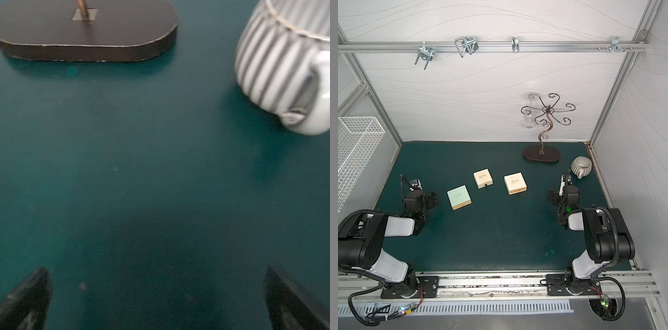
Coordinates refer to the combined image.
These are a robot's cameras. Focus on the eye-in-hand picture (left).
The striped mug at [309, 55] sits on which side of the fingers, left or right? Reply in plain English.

To bring the tool in line with the striped mug at [309, 55], nudge it right.

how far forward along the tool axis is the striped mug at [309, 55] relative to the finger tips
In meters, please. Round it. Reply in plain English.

In the pointing direction, the distance still to close between the jaws and the striped mug at [309, 55] is 0.11 m.

